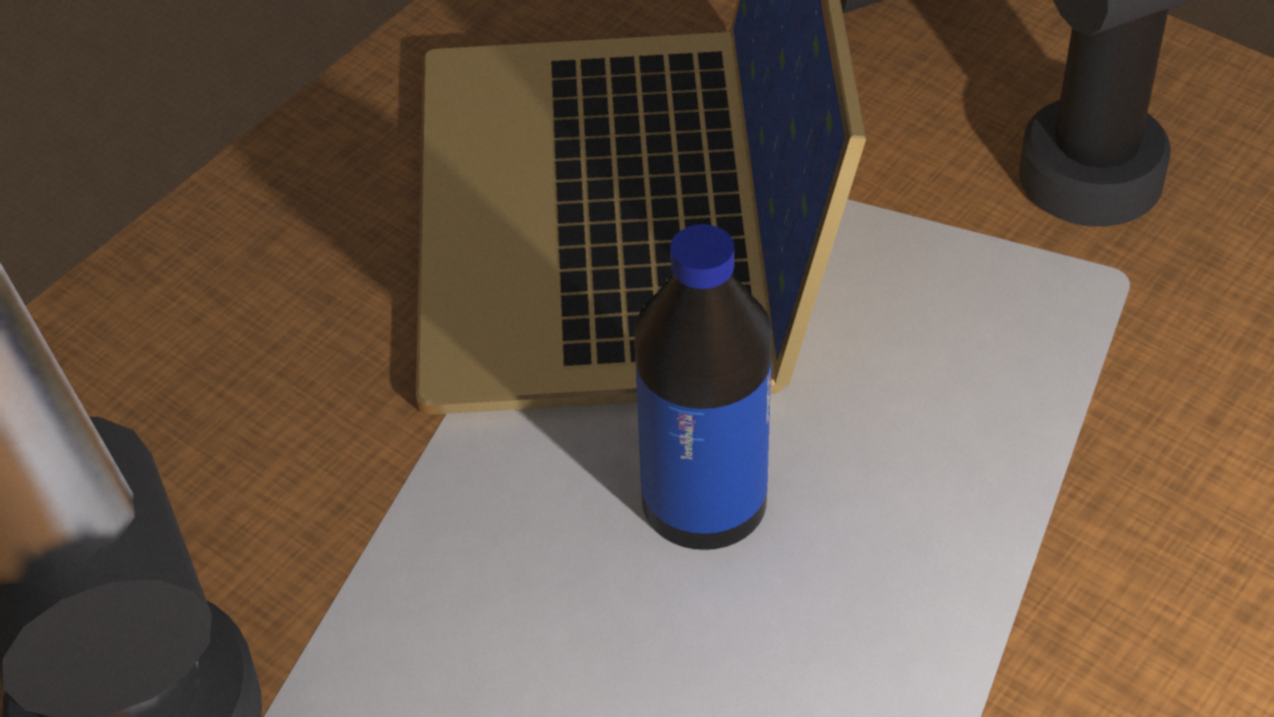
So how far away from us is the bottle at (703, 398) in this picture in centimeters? Roughly 102.7 cm.
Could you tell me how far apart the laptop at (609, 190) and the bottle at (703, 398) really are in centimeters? I get 29.0 cm.
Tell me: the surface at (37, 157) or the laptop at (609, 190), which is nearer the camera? Closer: the laptop at (609, 190)
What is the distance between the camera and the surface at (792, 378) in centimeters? About 119.9 cm.
